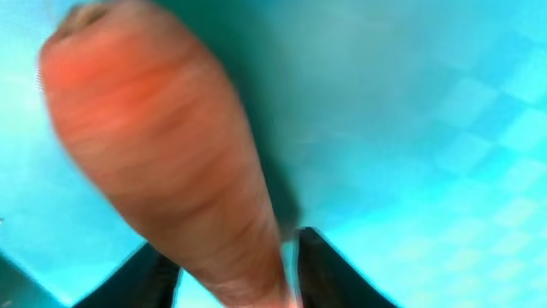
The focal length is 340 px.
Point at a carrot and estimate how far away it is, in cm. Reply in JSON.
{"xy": [151, 126], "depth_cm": 5.6}
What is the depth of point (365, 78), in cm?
7.8
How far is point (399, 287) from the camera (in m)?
0.12
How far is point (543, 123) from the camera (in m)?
0.09
